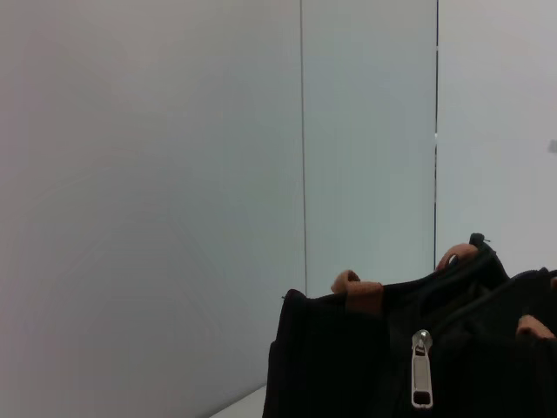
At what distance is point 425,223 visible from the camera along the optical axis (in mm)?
927

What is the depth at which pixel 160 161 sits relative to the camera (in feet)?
1.555

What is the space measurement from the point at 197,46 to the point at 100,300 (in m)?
0.245

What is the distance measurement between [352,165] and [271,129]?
18.0 cm

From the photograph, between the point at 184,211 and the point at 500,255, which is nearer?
the point at 184,211

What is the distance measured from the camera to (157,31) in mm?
461

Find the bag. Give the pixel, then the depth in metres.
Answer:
(349, 367), 0.267 metres

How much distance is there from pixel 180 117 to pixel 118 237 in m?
0.123

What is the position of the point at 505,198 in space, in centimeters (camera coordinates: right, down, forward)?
(38.3, -2.2, 88.1)

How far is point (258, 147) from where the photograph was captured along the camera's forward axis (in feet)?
1.884

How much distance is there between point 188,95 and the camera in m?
0.492

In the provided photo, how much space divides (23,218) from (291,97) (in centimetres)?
33.2

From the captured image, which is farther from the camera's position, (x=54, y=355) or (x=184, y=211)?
(x=184, y=211)

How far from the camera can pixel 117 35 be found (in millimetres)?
431

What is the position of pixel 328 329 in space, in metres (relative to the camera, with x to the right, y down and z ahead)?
(0.028, 0.060, 0.270)

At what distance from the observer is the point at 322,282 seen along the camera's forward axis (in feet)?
2.269

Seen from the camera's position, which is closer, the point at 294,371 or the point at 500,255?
the point at 294,371

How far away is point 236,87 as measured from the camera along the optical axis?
539mm
